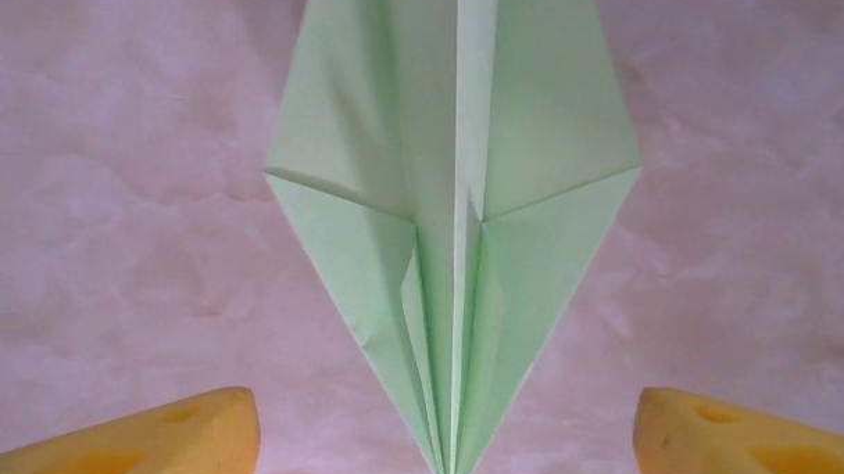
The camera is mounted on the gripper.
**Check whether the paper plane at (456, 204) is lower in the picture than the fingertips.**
no

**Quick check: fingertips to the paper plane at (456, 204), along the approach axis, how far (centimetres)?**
9.8 cm

